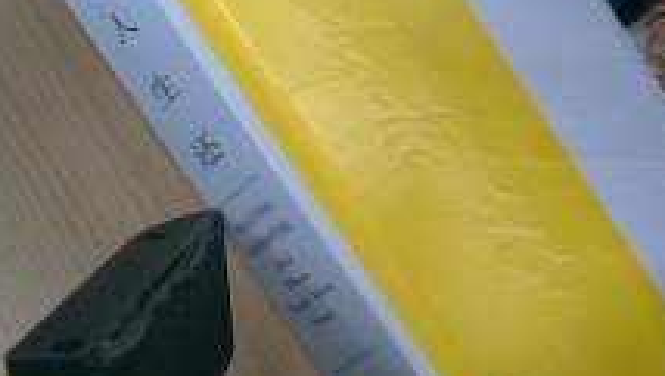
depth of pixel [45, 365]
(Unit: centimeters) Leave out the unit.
6.0
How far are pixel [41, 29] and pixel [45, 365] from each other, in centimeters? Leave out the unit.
15.9
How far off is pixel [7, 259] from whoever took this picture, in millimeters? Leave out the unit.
156
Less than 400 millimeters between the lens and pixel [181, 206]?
yes
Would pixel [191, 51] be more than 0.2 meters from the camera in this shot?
no
